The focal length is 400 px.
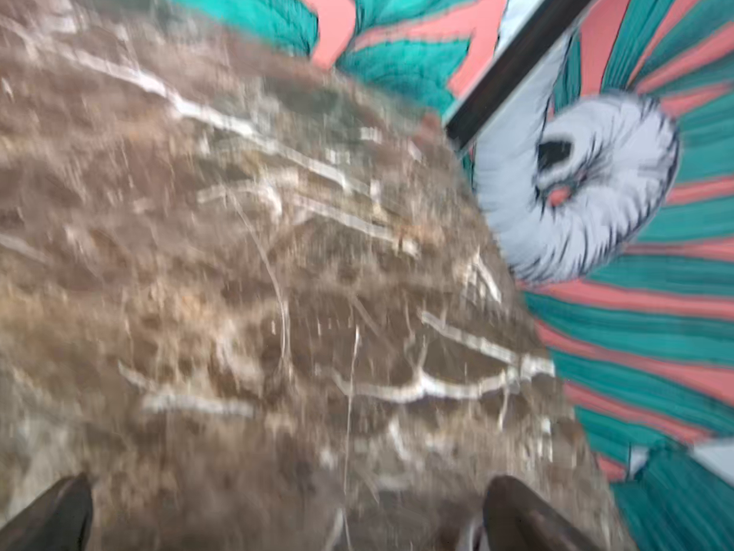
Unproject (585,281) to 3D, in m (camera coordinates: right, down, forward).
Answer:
(0.187, 0.004, 0.402)

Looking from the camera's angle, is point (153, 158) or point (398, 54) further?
point (398, 54)

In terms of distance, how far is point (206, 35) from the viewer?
12.35 inches

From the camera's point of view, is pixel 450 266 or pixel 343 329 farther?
pixel 450 266

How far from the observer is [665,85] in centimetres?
38.0

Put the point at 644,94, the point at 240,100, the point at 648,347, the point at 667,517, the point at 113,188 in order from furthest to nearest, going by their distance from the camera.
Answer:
the point at 644,94 > the point at 648,347 > the point at 667,517 > the point at 240,100 > the point at 113,188

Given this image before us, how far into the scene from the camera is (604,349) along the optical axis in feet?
1.244

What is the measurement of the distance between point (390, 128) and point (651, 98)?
0.212 meters

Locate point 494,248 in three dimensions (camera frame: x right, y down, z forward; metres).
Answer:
(0.105, -0.023, 0.376)

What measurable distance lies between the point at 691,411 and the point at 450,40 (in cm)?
37.7

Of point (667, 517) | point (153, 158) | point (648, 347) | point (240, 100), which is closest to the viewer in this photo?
point (153, 158)

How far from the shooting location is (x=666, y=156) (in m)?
0.371

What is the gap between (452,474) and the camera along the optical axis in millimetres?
217

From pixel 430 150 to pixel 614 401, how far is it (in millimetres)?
253

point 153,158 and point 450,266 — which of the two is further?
point 450,266

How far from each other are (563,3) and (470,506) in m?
0.458

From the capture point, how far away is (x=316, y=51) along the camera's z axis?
16.70 inches

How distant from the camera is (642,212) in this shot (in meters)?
0.377

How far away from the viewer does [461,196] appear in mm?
395

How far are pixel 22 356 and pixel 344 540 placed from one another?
0.476ft

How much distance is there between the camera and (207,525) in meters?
0.138

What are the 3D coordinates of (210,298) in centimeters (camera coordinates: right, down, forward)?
(-7.9, 1.1, 18.7)

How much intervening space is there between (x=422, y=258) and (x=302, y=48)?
0.266m
